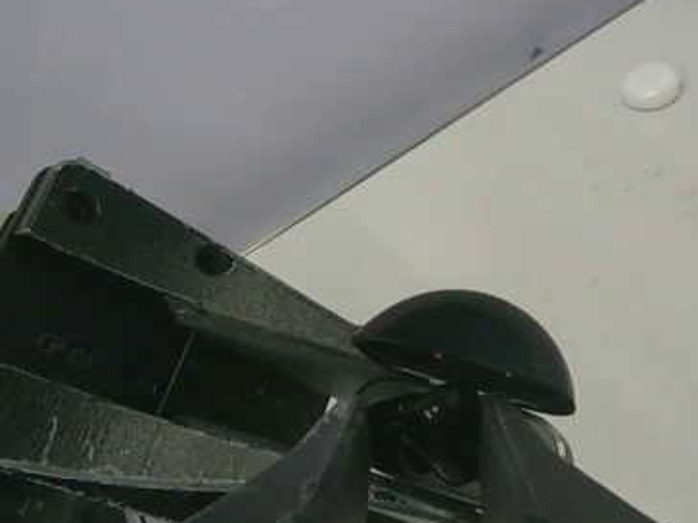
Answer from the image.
farther from camera (the point at (x=572, y=150) vs the point at (x=127, y=384)): The point at (x=572, y=150).
camera-nearest of the point at (x=209, y=368) and the point at (x=568, y=238): The point at (x=209, y=368).
nearest pick (the point at (x=41, y=278), the point at (x=31, y=81)): The point at (x=41, y=278).
the point at (x=486, y=468) range from camera: 12.4 cm.
